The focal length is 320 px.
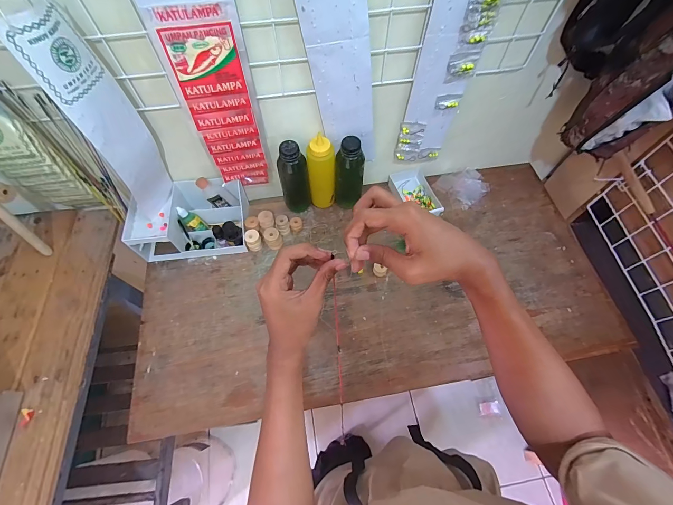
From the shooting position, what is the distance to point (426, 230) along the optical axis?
0.931ft

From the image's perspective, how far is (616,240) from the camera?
2.340ft

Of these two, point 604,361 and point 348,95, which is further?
point 604,361

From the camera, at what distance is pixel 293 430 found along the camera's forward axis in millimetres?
333

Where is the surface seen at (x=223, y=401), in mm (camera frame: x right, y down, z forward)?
(-209, 275, 587)

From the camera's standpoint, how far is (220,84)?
19.27 inches

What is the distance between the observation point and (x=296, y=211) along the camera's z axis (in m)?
0.776

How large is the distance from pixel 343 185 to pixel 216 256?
1.089ft

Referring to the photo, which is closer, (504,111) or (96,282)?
(96,282)

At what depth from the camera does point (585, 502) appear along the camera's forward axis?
10.04 inches

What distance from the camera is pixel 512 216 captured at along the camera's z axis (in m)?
0.767

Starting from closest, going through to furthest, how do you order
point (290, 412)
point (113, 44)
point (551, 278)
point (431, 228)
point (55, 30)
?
point (431, 228), point (290, 412), point (55, 30), point (113, 44), point (551, 278)

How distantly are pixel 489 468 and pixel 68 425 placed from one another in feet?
2.212

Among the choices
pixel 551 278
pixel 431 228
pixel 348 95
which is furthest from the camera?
pixel 551 278

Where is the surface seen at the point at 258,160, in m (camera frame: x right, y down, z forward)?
(-0.163, -0.192, 0.662)

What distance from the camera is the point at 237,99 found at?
1.704 feet

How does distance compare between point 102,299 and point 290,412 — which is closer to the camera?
point 290,412

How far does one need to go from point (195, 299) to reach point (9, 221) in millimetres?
329

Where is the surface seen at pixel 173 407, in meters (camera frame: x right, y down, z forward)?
(-0.300, 0.286, 0.586)

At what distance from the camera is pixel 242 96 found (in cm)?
51.6

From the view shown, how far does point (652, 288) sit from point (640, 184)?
0.213 metres

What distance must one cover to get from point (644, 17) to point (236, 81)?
60.9 cm
